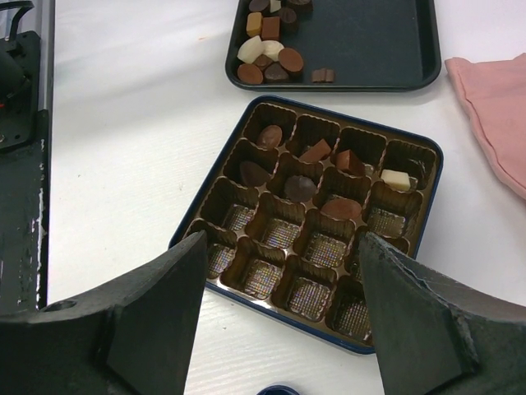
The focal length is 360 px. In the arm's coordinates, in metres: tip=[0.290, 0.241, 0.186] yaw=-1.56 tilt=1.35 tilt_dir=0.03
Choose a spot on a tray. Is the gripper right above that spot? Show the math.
Tray: at (255, 267)
Going straight down, the gripper lands at: (299, 307)
Error right in the image ≈ -0.039 m
Error up in the image ≈ 0.034 m
Image right, in the arm's axes = (cos(yaw), sin(yaw)) = (cos(-1.56), sin(-1.56)) = (0.011, -1.000)
Image up, in the arm's axes = (-sin(yaw), cos(yaw)) = (1.000, 0.011)
Move = error right × image right + error up × image up = -0.039 × (0.011, -1.000) + 0.034 × (1.000, 0.011) = (0.034, 0.039) m
New position = tip + move = (0.290, 0.241) + (0.034, 0.039) = (0.324, 0.280) m
Distance to move = √(0.034² + 0.039²) = 0.052 m
Lined up (within 0.02 m)? 0.052 ≥ 0.02, so no
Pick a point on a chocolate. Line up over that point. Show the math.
Chocolate: at (301, 188)
Going straight down, the gripper lands at: (299, 307)
Error right in the image ≈ 0.004 m
Error up in the image ≈ 0.104 m
Image right, in the arm's axes = (cos(yaw), sin(yaw)) = (cos(-1.56), sin(-1.56)) = (0.011, -1.000)
Image up, in the arm's axes = (-sin(yaw), cos(yaw)) = (1.000, 0.011)
Move = error right × image right + error up × image up = 0.004 × (0.011, -1.000) + 0.104 × (1.000, 0.011) = (0.104, -0.003) m
New position = tip + move = (0.290, 0.241) + (0.104, -0.003) = (0.394, 0.238) m
Distance to move = √(0.104² + (-0.003)²) = 0.104 m
Lined up already (within 0.02 m)? 0.104 ≥ 0.02, so no
